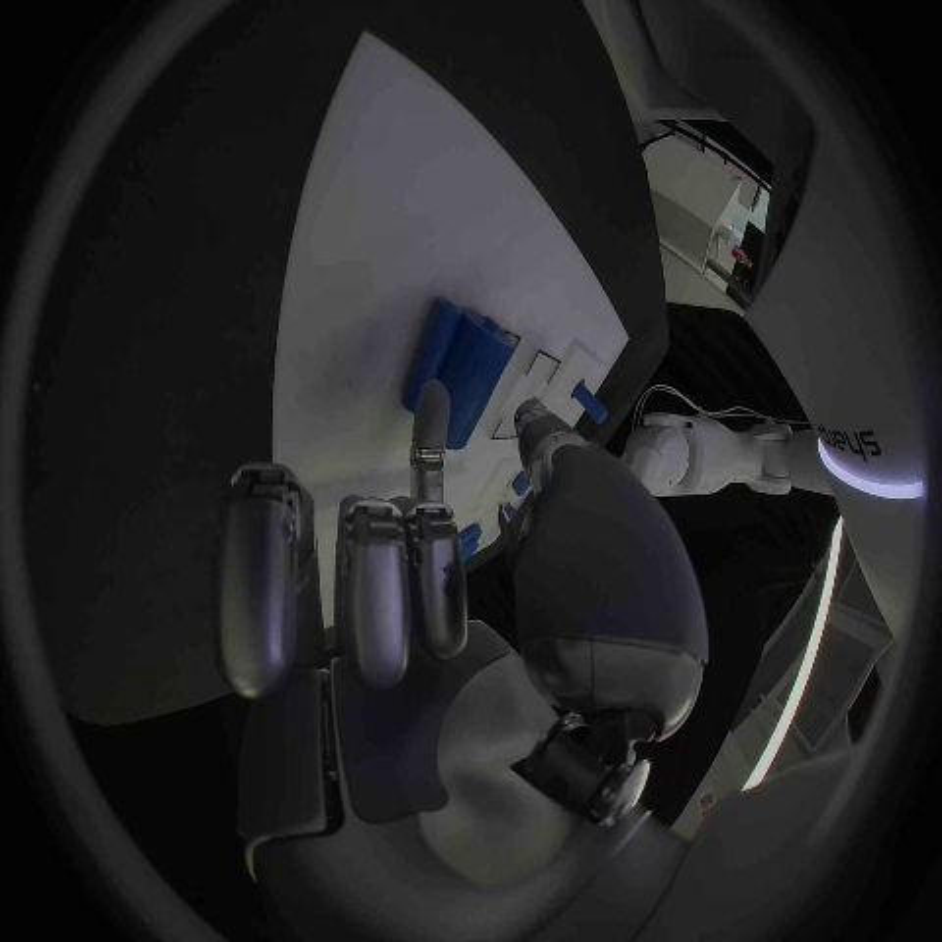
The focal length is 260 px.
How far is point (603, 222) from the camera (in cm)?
14.9
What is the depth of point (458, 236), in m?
0.11
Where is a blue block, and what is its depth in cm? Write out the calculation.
Position in the image: (462, 352)
Edges: (439, 369), (488, 393)
Size in the image = sqrt((488 - 439)^2 + (393 - 369)^2) = 55 px
Physical size ≈ 2.7 cm
Depth = focal length * physical size / size in the image = 260 * 2.7 / 55 = 12.8 cm
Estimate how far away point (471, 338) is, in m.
0.12
